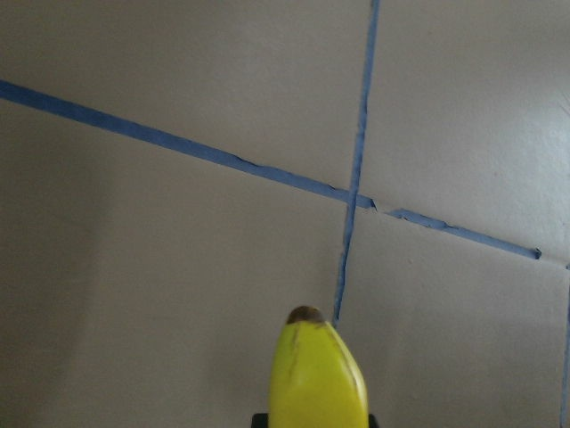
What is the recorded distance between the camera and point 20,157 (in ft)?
0.77

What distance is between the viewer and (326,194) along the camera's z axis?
1.132 feet

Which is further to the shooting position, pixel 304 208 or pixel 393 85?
pixel 393 85

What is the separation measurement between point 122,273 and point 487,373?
1.320ft

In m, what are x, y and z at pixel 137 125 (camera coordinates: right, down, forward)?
(-0.095, -0.059, 0.267)

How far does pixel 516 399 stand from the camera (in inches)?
18.96

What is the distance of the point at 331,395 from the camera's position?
0.424 ft

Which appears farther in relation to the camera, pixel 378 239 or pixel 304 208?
pixel 378 239

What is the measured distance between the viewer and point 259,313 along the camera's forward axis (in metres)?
0.31

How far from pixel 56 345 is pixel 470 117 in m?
0.43

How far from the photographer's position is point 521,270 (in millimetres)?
494

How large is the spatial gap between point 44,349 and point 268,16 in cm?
27.6

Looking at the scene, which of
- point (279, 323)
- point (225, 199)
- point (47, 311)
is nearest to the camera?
point (47, 311)

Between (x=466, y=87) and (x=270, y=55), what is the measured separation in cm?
24.3

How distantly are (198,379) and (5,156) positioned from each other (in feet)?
0.60

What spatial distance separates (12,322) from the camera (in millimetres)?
230

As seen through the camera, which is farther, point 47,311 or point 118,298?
point 118,298

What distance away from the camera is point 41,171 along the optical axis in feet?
0.78

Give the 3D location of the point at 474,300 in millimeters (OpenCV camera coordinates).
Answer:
(203, 90, 445)

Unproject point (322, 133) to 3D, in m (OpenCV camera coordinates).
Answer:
(0.031, -0.069, 0.345)

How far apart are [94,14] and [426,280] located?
351 millimetres

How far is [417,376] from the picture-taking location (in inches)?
15.63

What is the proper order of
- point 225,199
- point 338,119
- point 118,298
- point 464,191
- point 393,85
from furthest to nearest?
point 464,191
point 393,85
point 338,119
point 225,199
point 118,298
